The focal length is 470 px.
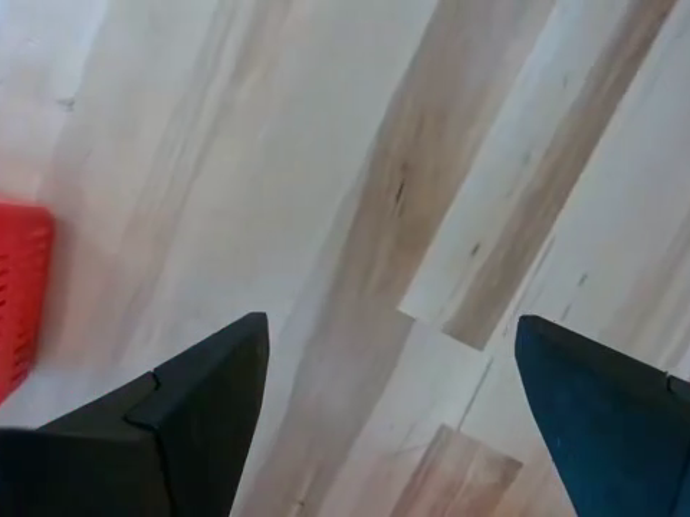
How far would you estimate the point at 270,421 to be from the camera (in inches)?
8.96

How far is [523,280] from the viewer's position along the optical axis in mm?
208

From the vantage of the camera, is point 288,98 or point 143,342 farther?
point 143,342

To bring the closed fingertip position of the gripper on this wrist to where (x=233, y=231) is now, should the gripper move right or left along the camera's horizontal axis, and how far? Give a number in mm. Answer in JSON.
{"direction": "left", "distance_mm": 63}

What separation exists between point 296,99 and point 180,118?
55 mm

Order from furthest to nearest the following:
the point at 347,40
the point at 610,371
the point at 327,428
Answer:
the point at 327,428 → the point at 347,40 → the point at 610,371

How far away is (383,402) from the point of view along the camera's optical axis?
0.221 m

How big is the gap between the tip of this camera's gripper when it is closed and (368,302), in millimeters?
106

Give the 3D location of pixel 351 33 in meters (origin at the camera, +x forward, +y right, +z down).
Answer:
(0.201, 0.003, -0.097)

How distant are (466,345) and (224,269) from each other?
0.118 meters

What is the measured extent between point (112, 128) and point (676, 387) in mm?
231

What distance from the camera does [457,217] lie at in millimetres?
207

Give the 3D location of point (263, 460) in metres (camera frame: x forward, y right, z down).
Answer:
(0.231, -0.040, 0.101)

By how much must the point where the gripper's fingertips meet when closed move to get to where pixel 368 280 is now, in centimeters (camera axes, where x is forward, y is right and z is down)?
(10.5, 0.0, -1.0)

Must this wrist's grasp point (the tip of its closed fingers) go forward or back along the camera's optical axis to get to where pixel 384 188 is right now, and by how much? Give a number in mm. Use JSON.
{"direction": "forward", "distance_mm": 99}

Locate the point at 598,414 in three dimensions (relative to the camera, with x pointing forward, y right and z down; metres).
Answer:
(0.076, 0.042, 0.026)

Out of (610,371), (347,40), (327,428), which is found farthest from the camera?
(327,428)

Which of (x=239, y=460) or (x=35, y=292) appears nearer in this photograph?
(x=239, y=460)

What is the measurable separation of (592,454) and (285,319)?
0.159 meters

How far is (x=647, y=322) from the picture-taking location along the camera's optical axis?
0.205 m

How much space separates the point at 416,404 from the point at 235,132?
0.151 metres

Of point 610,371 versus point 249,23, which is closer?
point 610,371

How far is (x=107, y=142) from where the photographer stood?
0.715ft

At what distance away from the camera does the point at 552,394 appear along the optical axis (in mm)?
89

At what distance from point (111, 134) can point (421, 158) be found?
5.66 inches

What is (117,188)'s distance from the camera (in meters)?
0.220

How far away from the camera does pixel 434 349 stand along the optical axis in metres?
0.215
